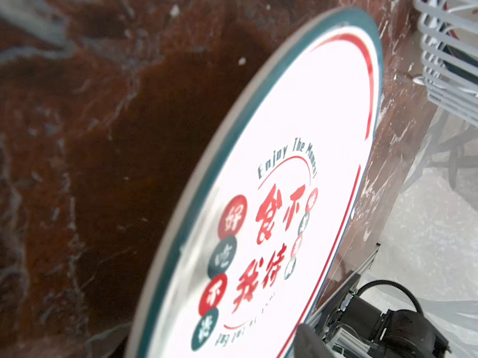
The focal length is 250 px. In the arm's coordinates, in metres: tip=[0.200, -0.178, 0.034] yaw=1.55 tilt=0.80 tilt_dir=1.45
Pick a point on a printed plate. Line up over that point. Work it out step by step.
Printed plate: pixel (271, 223)
Spot straight below the gripper: (198, 318)
Error right in the image ≈ 0.056 m
Error up in the image ≈ 0.012 m
Image right, in the arm's axes = (cos(yaw), sin(yaw)) = (cos(1.55), sin(1.55)) = (0.021, 1.000)
Image up, in the arm's axes = (-sin(yaw), cos(yaw)) = (-1.000, 0.021)
Move = error right × image right + error up × image up = 0.056 × (0.021, 1.000) + 0.012 × (-1.000, 0.021) = (-0.011, 0.056) m
Target = tip + move = (0.200, -0.178) + (-0.011, 0.056) = (0.189, -0.122) m
Distance to move = √((-0.011)² + 0.056²) = 0.057 m
Already lined up (within 0.02 m)? 0.057 ≥ 0.02, so no
